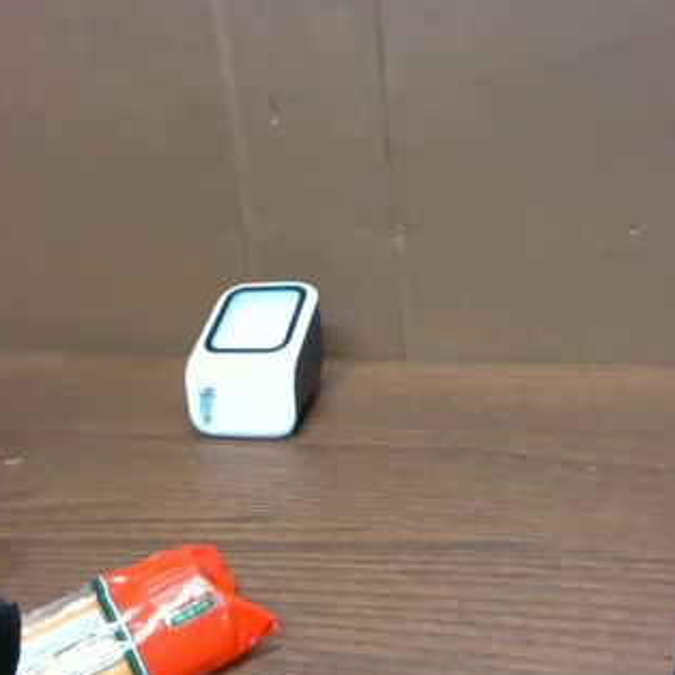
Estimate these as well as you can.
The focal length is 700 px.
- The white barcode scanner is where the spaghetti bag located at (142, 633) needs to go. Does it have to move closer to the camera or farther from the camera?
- farther
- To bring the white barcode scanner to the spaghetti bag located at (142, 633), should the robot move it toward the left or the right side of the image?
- left
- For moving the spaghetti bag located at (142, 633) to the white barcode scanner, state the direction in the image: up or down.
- up
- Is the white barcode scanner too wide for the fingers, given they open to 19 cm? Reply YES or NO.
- NO
